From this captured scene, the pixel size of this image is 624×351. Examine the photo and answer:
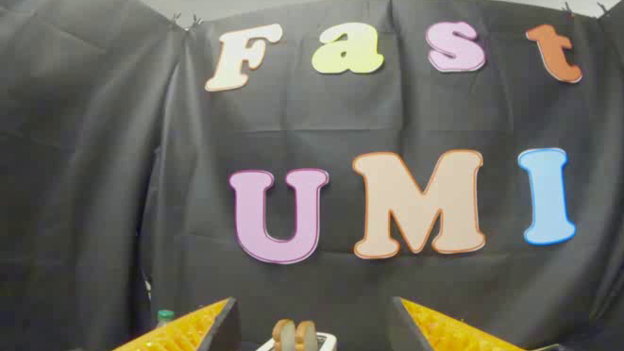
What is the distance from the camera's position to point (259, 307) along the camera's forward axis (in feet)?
2.621

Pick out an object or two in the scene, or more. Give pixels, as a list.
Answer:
- green bottle cap (165,316)

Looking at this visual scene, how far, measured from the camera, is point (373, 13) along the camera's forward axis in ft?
3.074

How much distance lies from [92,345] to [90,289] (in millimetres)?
232

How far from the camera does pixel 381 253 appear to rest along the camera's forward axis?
2.485ft

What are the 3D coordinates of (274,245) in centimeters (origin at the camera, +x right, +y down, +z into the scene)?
(-10.6, 22.3, 83.3)

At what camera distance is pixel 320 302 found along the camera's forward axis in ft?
2.513

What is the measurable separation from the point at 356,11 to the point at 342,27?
107 millimetres

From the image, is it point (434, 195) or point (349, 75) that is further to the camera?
point (349, 75)

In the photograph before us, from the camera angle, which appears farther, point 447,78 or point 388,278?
point 447,78

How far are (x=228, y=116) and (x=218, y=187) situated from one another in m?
0.269

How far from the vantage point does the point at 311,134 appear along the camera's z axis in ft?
2.896

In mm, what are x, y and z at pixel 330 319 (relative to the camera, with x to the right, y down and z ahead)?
(48, 444, 747)

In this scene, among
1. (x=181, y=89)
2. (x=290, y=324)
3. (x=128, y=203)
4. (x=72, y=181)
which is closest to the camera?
(x=290, y=324)

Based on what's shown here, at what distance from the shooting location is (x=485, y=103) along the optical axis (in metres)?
0.764

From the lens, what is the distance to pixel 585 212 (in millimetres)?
598

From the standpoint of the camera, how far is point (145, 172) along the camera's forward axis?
93.9 cm

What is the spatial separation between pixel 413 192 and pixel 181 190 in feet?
2.304
